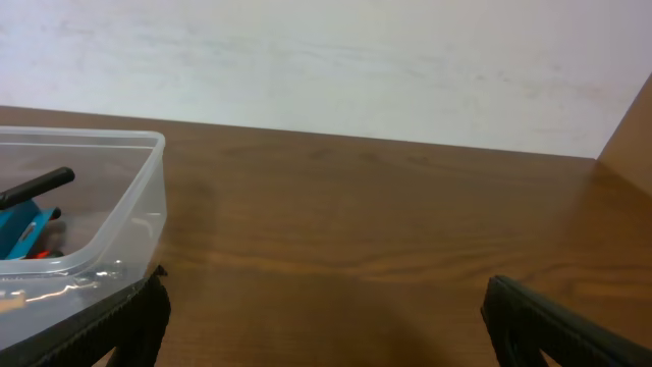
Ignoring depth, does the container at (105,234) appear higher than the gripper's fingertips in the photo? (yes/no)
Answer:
Yes
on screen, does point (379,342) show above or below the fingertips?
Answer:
Below
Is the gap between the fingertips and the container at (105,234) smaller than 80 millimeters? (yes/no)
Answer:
No
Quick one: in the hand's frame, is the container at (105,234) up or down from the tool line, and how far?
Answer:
Down by 50 millimeters
